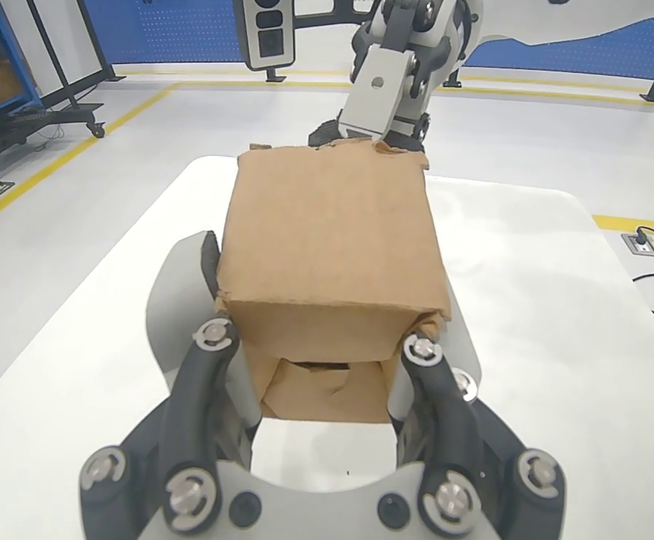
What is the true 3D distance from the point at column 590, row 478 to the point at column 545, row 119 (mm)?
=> 2522mm.
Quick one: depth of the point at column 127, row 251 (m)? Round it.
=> 0.40m.
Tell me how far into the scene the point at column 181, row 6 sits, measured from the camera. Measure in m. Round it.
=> 2.44m.
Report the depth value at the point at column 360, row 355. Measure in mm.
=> 114mm.
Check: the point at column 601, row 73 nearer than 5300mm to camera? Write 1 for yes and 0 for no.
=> 1
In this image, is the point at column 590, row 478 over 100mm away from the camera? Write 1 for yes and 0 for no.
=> 1
